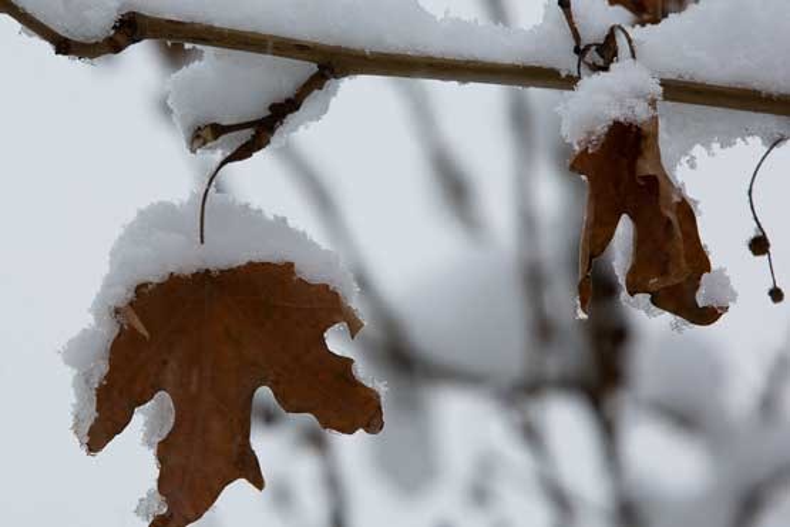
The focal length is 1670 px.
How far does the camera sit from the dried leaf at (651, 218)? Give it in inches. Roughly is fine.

29 in

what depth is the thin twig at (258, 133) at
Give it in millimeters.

767 mm

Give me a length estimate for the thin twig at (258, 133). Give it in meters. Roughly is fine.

0.09 m

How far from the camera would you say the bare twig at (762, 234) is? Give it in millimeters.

811 mm

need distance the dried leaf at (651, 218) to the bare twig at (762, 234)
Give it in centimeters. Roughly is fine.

11 cm

